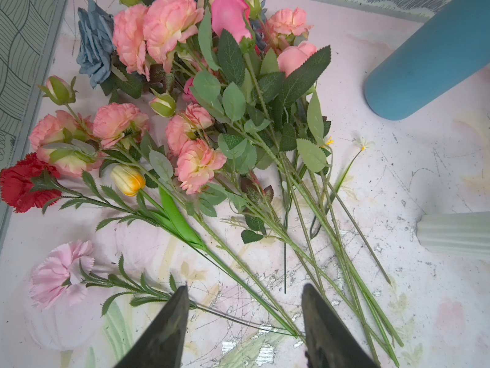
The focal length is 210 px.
| distance, fingertips to the pale pink carnation at (56, 275) | 252 mm |
| jaw tips to the red carnation at (23, 183) forward along the tool axis | 149 mm |
| lateral correction for the yellow bud at (127, 179) | 153 mm to the left |
| viewer distance to the yellow bud at (127, 179) | 269 mm |
| the red carnation at (23, 183) lateral displacement relative to the gripper | 257 mm to the left |
